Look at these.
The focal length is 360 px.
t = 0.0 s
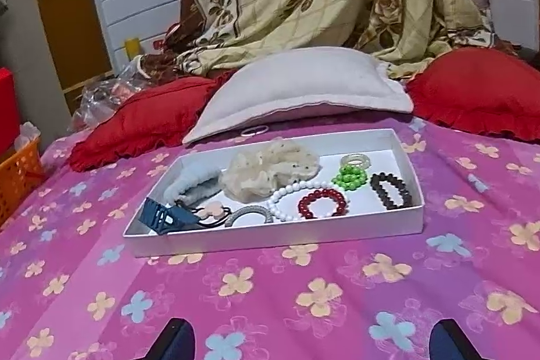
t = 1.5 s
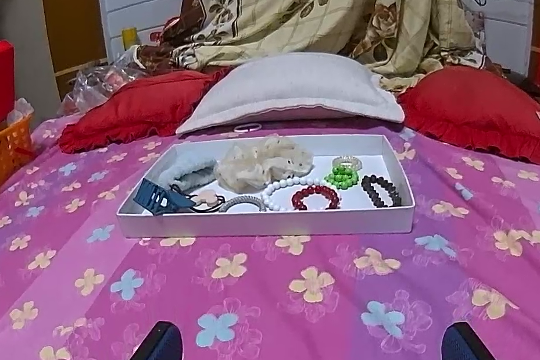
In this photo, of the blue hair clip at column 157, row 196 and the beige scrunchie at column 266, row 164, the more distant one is the beige scrunchie.
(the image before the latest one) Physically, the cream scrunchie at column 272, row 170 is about 5.1 inches in length.
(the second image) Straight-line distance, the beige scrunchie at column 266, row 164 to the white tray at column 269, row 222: 4.6 inches.
